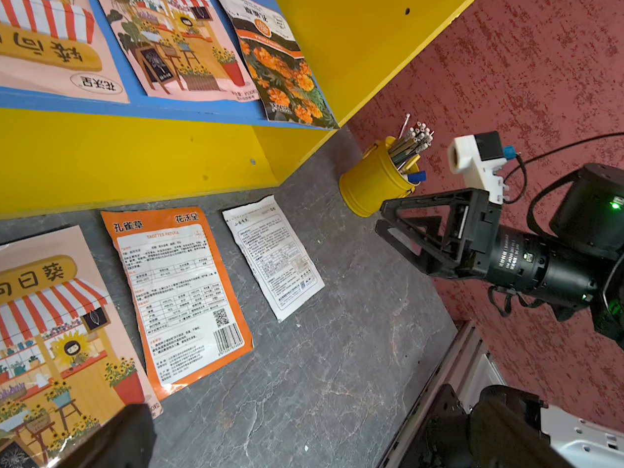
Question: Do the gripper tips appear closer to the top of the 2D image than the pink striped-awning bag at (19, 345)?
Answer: no

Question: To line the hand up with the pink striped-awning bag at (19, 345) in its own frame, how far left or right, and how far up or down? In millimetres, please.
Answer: 216 millimetres to the left and 96 millimetres down

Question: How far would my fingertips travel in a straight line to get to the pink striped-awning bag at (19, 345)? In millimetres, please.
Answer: 266 millimetres

